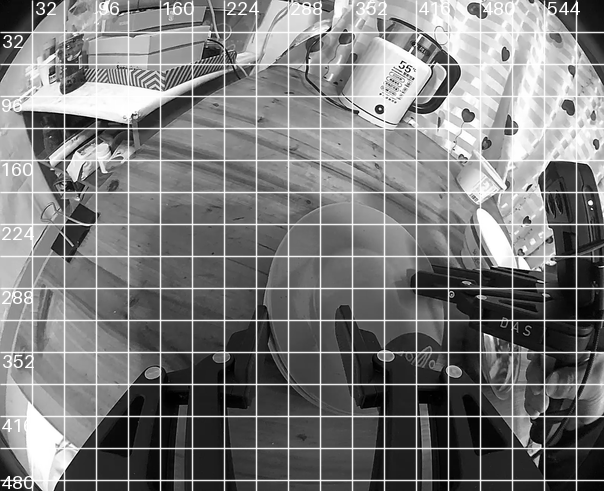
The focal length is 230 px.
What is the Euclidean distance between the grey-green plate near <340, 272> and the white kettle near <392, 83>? around 39.7 cm
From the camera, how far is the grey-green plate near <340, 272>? around 16.1 cm
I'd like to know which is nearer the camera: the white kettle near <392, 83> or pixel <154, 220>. pixel <154, 220>
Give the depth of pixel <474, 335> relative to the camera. around 19.0 cm
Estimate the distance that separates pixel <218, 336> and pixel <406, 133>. around 56.2 cm
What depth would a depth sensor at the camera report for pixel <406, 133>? around 46.1 cm
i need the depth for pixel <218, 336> around 13.7 cm
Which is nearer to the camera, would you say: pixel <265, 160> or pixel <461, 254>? pixel <265, 160>
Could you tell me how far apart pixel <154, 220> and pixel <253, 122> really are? around 18.7 cm
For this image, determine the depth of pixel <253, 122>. around 26.4 cm
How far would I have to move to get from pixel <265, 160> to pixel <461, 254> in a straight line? around 28.9 cm
